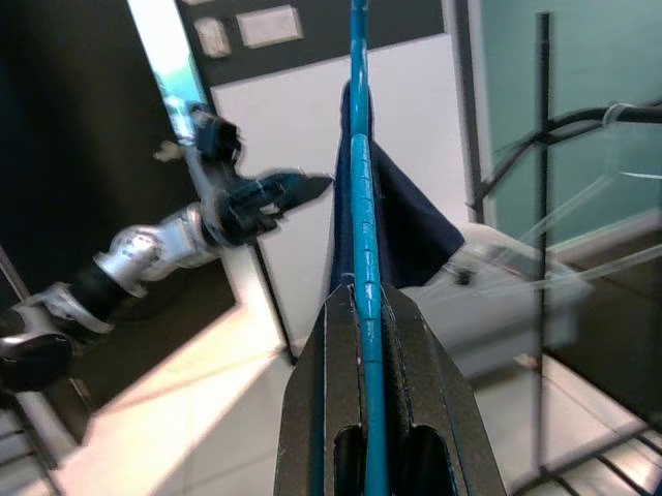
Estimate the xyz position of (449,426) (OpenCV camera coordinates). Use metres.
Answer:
(0.019, 0.029, 0.064)

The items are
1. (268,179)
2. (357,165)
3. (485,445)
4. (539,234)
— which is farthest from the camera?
(539,234)

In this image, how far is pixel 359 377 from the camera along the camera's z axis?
2.72 inches

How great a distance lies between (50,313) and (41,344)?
31mm

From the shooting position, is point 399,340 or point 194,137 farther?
point 194,137

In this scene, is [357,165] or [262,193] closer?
[357,165]

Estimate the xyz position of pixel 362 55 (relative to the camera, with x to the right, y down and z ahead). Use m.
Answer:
(0.012, -0.065, 0.150)

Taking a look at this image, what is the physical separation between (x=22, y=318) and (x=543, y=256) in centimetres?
75.0

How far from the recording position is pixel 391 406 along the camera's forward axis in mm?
71

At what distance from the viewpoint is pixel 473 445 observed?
63 mm

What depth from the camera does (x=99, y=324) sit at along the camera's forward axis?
432mm

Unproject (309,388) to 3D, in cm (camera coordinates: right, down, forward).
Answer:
(-0.3, 2.6, 7.1)

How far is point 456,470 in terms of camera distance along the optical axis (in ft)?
0.193

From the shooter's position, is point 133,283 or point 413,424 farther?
point 133,283

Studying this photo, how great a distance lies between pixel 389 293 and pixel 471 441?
0.038 m

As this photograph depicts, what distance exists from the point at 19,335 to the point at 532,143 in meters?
0.713

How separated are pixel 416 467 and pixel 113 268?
433 mm

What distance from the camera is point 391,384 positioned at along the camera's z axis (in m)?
0.073

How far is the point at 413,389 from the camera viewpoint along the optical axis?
0.223ft

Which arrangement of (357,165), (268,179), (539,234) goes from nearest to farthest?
(357,165) < (268,179) < (539,234)

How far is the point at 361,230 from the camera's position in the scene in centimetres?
10.6

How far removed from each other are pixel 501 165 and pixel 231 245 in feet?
1.556

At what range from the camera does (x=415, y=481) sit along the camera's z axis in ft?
0.217
